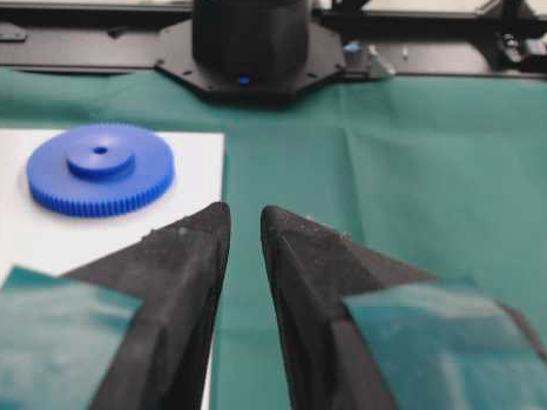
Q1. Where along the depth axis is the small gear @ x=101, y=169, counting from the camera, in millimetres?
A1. 475 millimetres

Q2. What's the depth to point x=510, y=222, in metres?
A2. 0.501 metres

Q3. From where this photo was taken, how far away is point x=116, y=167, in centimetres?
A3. 47.9 centimetres

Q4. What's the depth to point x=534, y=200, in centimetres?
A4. 52.5 centimetres

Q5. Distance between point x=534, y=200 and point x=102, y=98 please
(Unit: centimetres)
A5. 33.8 centimetres

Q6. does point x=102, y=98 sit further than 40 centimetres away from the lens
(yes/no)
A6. yes

